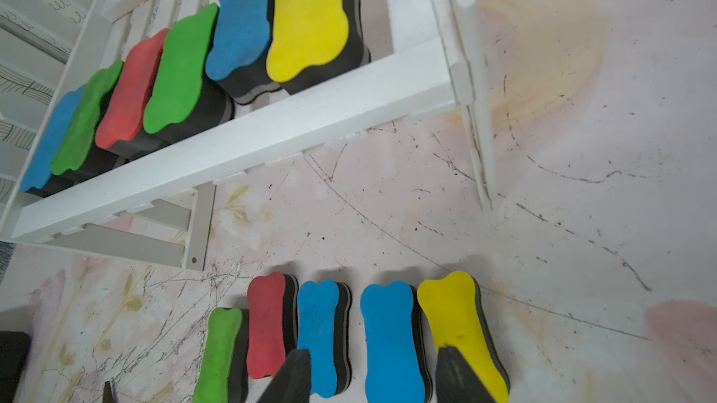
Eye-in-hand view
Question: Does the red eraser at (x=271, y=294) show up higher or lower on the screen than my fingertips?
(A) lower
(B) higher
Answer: B

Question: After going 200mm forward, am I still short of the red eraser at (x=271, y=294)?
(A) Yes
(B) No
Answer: B

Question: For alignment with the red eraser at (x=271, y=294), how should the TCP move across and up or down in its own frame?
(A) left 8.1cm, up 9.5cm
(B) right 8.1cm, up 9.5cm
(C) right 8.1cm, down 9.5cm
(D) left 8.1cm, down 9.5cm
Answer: D

